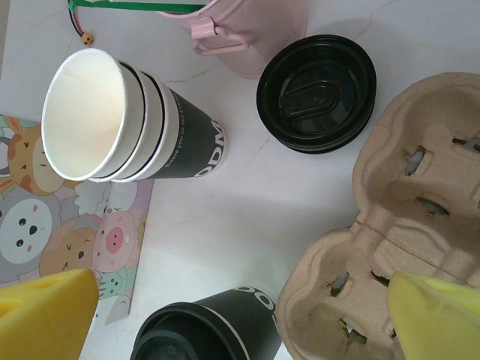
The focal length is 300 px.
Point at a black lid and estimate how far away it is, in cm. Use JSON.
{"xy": [317, 88], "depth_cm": 24.0}
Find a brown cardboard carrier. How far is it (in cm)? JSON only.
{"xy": [417, 224], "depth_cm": 17.4}
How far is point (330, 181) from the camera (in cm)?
25.5
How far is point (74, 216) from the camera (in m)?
0.262
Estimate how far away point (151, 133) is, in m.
0.195
